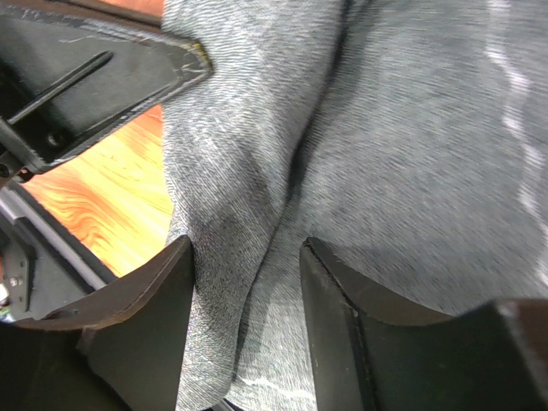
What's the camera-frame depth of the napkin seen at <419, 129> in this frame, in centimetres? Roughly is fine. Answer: Roughly 13 centimetres from the viewpoint.
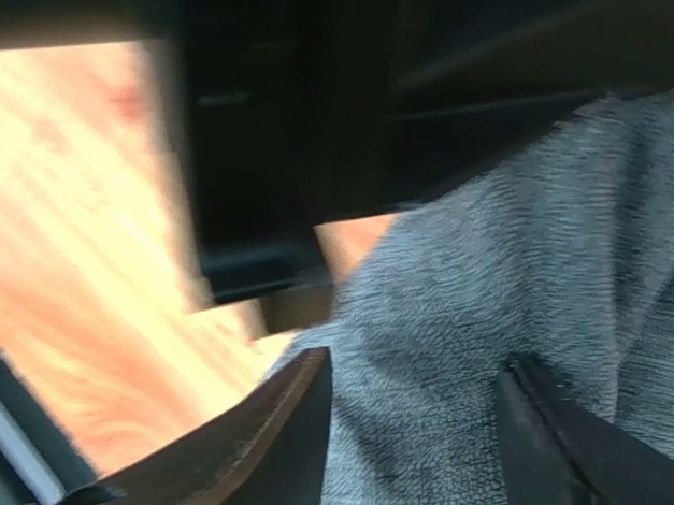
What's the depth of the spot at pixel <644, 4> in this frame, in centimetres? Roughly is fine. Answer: Roughly 10 centimetres from the viewpoint.
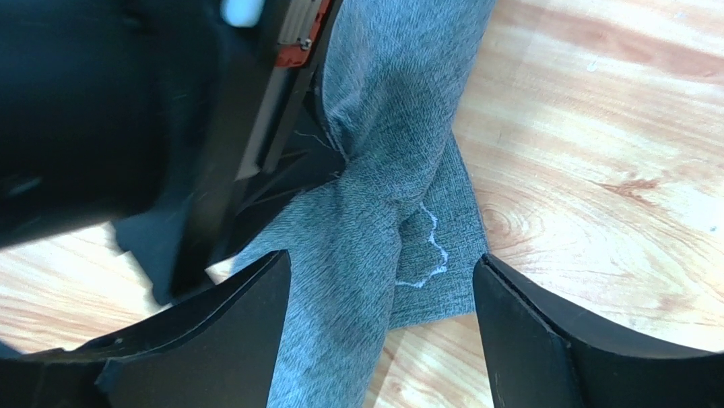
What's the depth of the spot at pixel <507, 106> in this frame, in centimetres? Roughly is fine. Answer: Roughly 21 centimetres from the viewpoint.
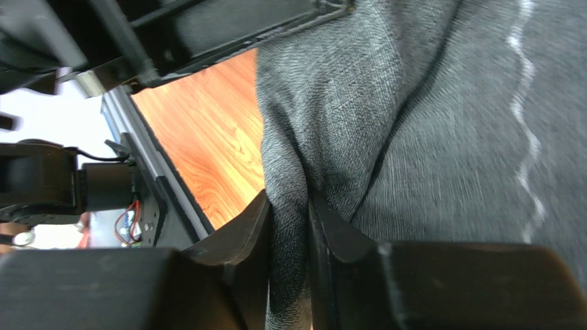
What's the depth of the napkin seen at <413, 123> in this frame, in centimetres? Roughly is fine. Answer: Roughly 13 centimetres from the viewpoint.
